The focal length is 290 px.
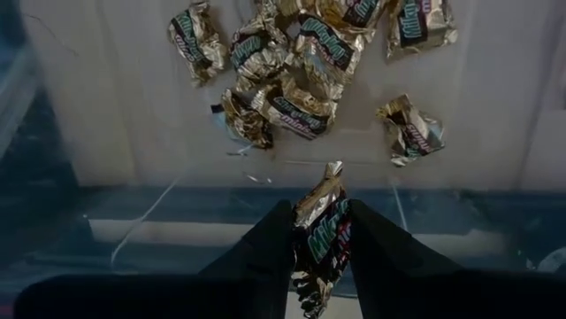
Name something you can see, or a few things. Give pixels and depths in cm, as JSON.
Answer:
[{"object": "gold-foil candy", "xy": [320, 222], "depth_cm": 9.5}]

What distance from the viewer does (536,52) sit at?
0.528 ft

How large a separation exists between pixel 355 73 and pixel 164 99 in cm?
13.0

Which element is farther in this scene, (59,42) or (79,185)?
(79,185)

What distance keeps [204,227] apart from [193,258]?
0.029 meters

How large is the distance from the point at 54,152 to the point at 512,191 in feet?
1.104

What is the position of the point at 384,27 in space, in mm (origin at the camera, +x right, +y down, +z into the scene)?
(57, -76, 164)

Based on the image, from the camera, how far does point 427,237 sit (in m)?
0.200

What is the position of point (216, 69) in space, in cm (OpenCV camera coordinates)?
(-4.2, -5.5, 17.5)

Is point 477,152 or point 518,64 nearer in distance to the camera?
point 518,64

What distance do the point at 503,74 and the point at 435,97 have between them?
3.8cm

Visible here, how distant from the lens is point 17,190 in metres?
0.199

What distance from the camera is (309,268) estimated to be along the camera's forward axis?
9.2cm

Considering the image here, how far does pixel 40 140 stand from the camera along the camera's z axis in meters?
0.213

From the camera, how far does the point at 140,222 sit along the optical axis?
228 mm

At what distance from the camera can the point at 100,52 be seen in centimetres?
19.6

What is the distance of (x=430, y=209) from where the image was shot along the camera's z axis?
199 millimetres
